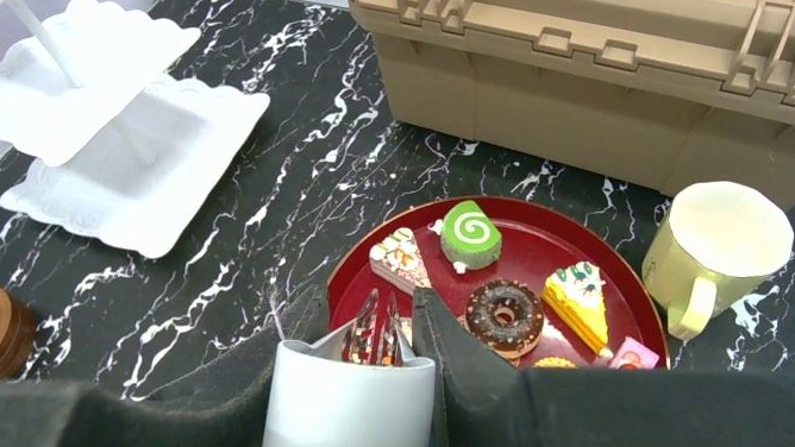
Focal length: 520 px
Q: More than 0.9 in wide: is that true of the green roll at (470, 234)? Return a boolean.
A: true
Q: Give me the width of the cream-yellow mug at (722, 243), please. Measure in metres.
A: 0.113 m
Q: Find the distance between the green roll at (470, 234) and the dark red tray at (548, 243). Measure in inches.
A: 3.3 in
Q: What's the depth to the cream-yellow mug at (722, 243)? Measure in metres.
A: 0.369 m
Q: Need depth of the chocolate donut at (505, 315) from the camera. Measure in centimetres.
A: 46.1 cm
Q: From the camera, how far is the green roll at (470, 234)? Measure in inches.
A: 19.0 in
